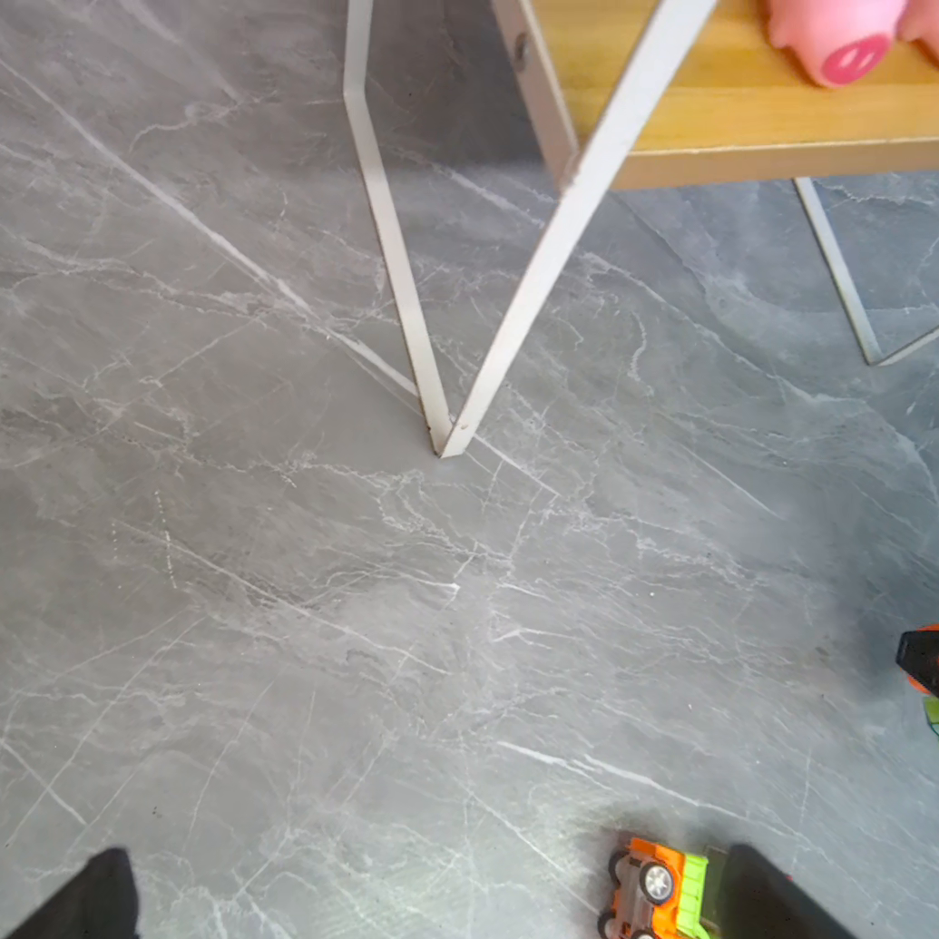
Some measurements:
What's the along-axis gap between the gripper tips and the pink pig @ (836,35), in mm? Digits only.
129
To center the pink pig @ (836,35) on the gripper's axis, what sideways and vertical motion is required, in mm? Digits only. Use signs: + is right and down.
[+103, -124]
